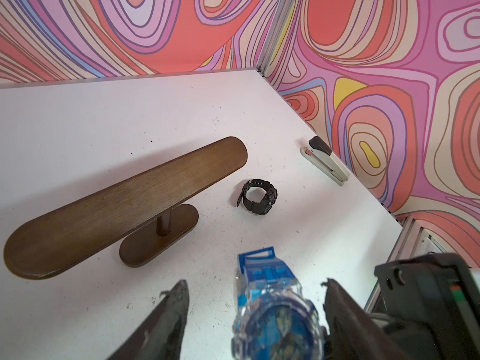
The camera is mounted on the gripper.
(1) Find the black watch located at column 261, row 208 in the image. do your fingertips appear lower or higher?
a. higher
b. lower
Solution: b
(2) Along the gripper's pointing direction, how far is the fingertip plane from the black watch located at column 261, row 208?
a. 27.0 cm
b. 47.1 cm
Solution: a
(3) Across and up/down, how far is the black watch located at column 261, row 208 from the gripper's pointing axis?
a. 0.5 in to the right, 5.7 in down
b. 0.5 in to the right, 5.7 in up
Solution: a
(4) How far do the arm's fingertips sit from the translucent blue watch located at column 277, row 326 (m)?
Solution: 0.017 m
